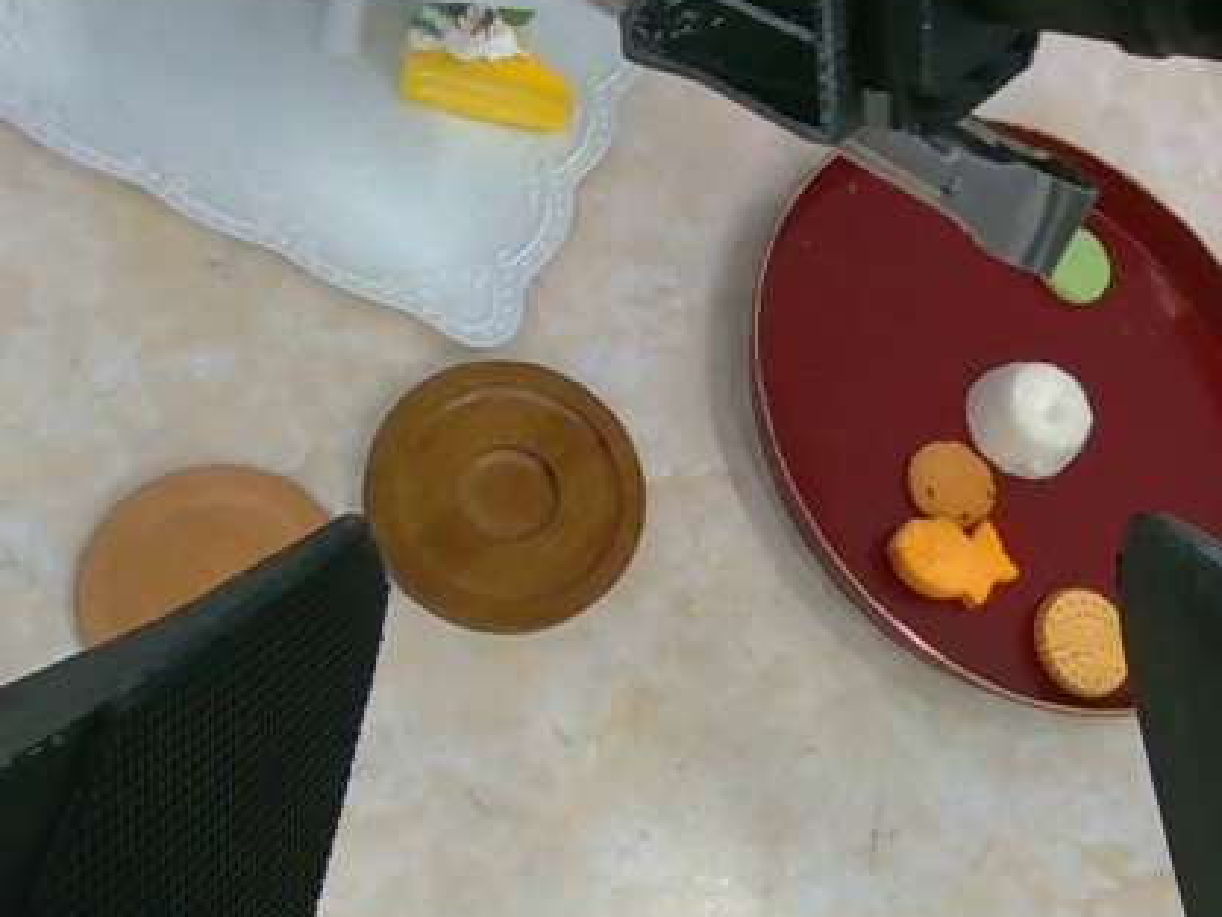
Q: How far away from the viewer does the green ball sit (centimetres)? Answer in JSON.
A: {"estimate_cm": 65.8}
Q: How broad is the small white sweet seen at (1026, 410) (centimetres)? Answer in JSON.
A: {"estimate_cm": 5.8}
Q: What distance is the red tray from the camera at (centimetres)? Answer in JSON.
A: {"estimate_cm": 60.9}
Q: Depth of the small white sweet seen at (1026, 410) from the viewer (centimetres)? Answer in JSON.
A: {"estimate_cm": 58.3}
